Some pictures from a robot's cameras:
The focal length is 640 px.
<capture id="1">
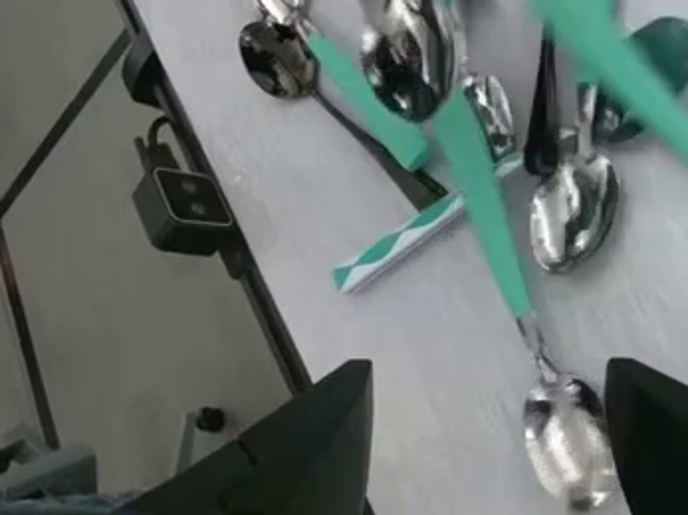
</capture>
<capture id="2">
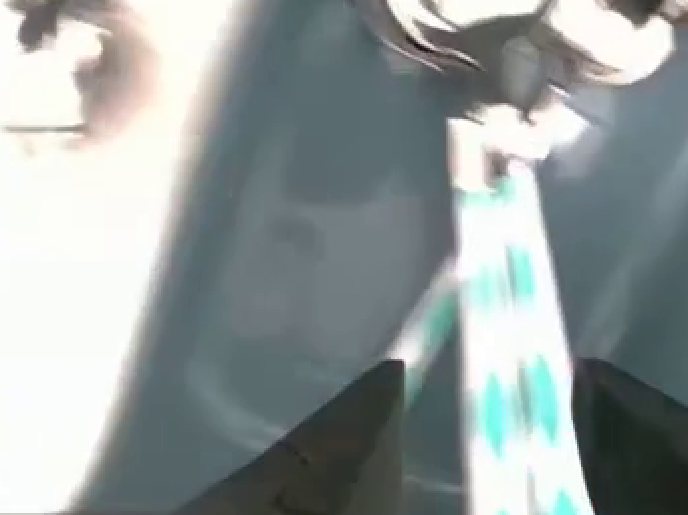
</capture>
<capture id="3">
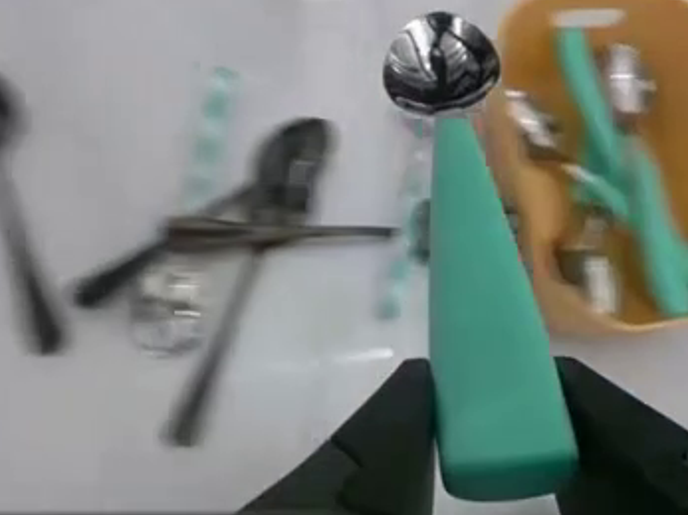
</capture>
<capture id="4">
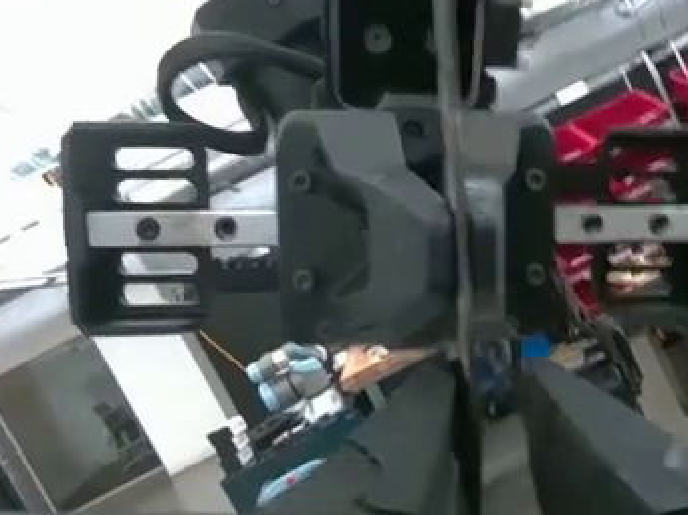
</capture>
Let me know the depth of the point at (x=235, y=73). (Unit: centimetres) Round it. The depth of the point at (x=235, y=73) is 26 cm.
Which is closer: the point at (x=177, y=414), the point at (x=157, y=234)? Out of the point at (x=177, y=414) and the point at (x=157, y=234), closest to the camera is the point at (x=157, y=234).
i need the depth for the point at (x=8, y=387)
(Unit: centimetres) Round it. Relative to the camera, the point at (x=8, y=387) sits at a depth of 444 cm.
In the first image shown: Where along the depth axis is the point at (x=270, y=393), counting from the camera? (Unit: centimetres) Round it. Relative to the camera, the point at (x=270, y=393) sits at a depth of 152 cm.
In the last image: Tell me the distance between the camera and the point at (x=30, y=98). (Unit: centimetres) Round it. The picture puts the point at (x=30, y=98) at a depth of 379 cm.
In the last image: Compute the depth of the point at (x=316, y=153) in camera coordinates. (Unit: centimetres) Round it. The range from the camera to the point at (x=316, y=153) is 16 cm.
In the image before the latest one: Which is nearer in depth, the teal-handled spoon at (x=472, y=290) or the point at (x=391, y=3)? Between the teal-handled spoon at (x=472, y=290) and the point at (x=391, y=3), the one that comes first in depth is the teal-handled spoon at (x=472, y=290).
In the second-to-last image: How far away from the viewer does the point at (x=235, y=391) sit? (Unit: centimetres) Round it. The distance from the camera to the point at (x=235, y=391) is 35 cm.
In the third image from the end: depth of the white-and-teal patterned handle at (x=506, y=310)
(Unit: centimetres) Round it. The scene depth at the white-and-teal patterned handle at (x=506, y=310) is 15 cm.
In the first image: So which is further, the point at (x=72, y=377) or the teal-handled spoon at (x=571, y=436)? For the point at (x=72, y=377) versus the teal-handled spoon at (x=571, y=436), the deeper object is the point at (x=72, y=377).
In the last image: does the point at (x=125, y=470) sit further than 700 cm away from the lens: no
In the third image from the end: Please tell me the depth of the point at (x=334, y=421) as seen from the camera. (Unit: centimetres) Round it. The camera sees the point at (x=334, y=421) at a depth of 8 cm.
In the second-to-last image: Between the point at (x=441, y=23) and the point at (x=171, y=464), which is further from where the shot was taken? Of the point at (x=171, y=464) and the point at (x=441, y=23), the one farther from the camera is the point at (x=171, y=464).
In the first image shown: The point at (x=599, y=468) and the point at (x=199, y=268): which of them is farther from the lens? Measured from the camera, the farther of the point at (x=599, y=468) and the point at (x=199, y=268) is the point at (x=199, y=268).
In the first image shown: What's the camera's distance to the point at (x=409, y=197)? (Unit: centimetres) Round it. The scene depth at the point at (x=409, y=197) is 33 cm.
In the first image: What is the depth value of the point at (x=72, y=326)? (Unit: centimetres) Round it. The point at (x=72, y=326) appears at a camera distance of 210 cm.
